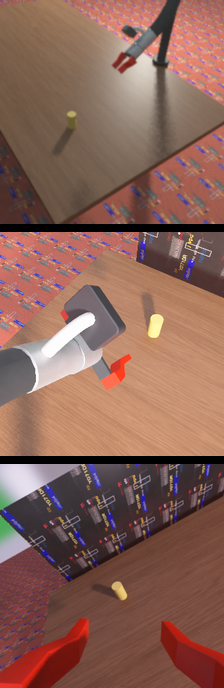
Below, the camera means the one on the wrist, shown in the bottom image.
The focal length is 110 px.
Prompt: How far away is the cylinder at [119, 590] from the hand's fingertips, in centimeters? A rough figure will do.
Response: 23

